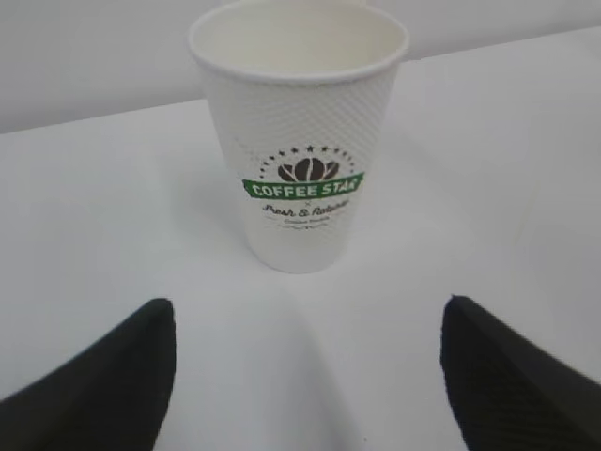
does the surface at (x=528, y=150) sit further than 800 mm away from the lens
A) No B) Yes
A
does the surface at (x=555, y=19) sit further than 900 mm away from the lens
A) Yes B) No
B
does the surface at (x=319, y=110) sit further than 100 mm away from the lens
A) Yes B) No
A
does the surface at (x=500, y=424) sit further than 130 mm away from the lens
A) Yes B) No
B
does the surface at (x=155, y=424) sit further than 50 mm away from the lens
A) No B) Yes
B
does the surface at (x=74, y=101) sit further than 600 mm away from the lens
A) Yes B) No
B
